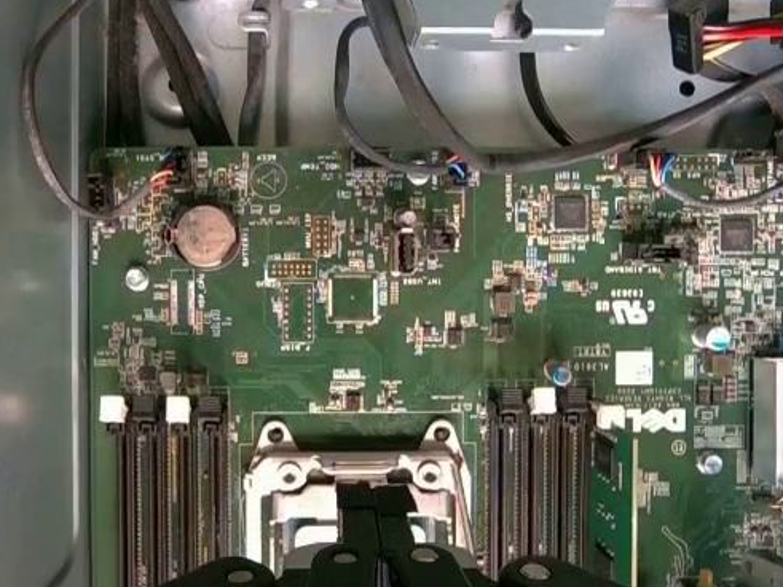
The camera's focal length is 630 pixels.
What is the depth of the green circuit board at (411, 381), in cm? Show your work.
Real span: about 22.5 cm
Edge pixels: (92, 375), (750, 388)
Span in the image = sqrt((750 - 92)^2 + (388 - 375)^2) = 658 px
Distance from the camera = focal length * real span / span in the image = 630 * 22.5 / 658 = 21.5 cm
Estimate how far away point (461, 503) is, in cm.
20.8
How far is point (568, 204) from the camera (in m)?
0.21
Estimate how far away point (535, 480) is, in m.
0.21
